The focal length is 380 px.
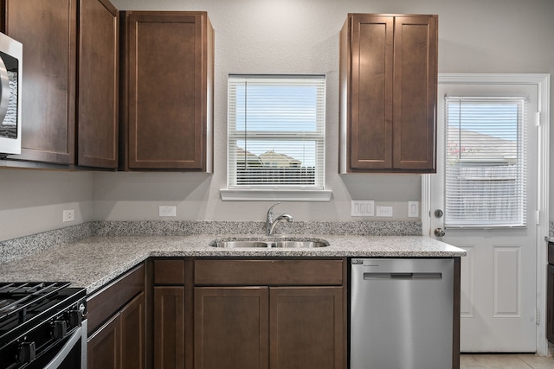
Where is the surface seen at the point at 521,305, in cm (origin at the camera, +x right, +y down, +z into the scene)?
(195, 97, 307)

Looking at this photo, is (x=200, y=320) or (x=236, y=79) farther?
(x=236, y=79)

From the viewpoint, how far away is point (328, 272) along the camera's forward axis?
234 centimetres

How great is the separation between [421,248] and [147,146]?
1.93 metres

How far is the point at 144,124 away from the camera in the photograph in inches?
104

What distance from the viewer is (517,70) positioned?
3.06 meters

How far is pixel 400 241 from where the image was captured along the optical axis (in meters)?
2.69

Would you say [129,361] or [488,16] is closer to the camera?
[129,361]

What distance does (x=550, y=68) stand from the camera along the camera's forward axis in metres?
3.07

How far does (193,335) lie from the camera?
232cm

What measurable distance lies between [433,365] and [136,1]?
10.9ft

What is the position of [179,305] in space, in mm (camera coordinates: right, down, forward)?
(-588, 732, 2324)

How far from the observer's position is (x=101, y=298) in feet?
5.47

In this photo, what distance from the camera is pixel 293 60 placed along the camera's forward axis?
9.93 feet

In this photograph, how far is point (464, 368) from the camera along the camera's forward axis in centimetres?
283

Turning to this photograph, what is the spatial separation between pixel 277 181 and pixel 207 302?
112cm

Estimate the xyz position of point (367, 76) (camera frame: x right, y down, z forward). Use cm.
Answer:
(62, -75, 265)

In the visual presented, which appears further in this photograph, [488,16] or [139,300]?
[488,16]

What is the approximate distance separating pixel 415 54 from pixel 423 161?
738 mm

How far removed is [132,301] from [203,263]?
46 cm

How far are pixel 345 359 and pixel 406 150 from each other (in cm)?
142
